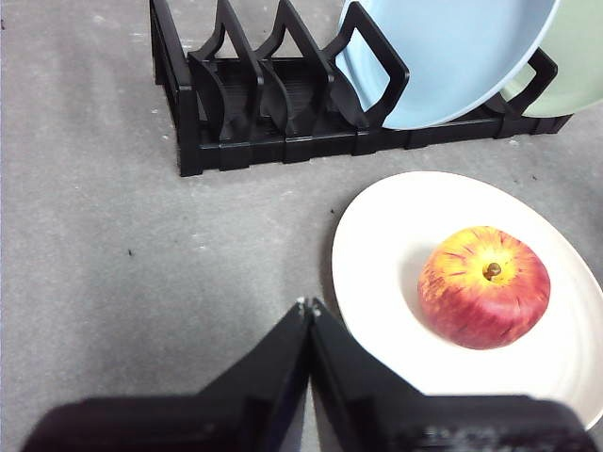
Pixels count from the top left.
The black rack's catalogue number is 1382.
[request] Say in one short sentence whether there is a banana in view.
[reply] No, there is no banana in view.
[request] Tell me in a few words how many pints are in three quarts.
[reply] Six pints
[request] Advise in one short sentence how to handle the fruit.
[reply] Grip it gently around its sides so it doesn't bruise.
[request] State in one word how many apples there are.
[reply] One
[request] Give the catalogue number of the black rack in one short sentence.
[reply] The black rack's catalogue number is 1382.
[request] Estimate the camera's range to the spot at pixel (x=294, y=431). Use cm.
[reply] 10.2 cm
